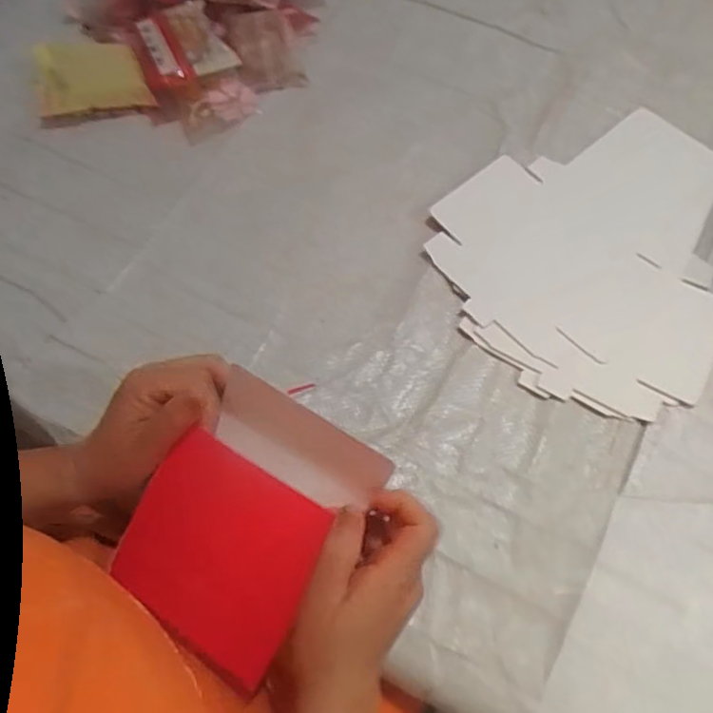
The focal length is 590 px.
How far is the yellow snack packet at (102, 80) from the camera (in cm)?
67.7
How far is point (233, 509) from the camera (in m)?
0.361
